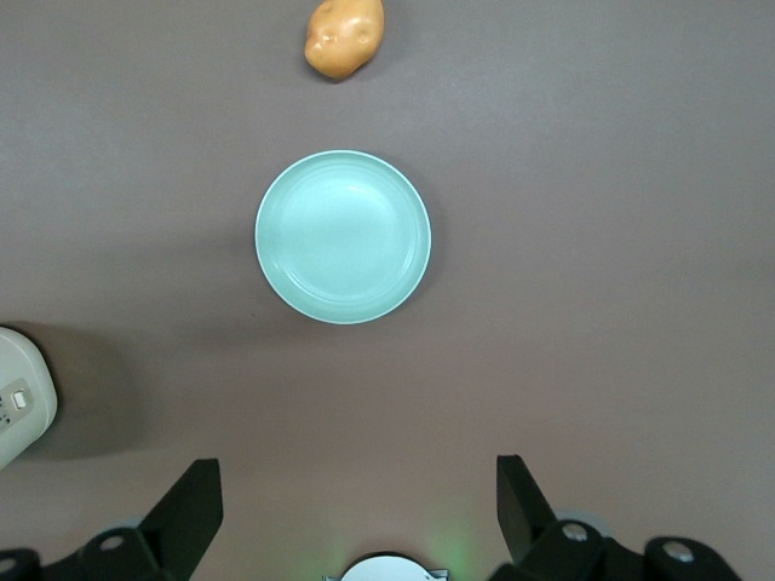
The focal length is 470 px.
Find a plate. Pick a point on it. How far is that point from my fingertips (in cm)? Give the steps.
Where the fingertips would meet: pixel (363, 451), depth ≈ 15.5 cm
Plate: pixel (343, 224), depth ≈ 53.7 cm
Forward = object depth − fingertip depth = 53.7 − 15.5 = 38.2 cm
Right of the fingertips ≈ -4.7 cm
Down from the fingertips ≈ -13.0 cm
Straight-line distance = √(forward² + right² + down²) = √(38.2² + (-4.7)² + (-13.0)²) = 40.6 cm
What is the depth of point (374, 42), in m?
0.465
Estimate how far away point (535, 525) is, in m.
0.103
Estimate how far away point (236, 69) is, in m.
0.500
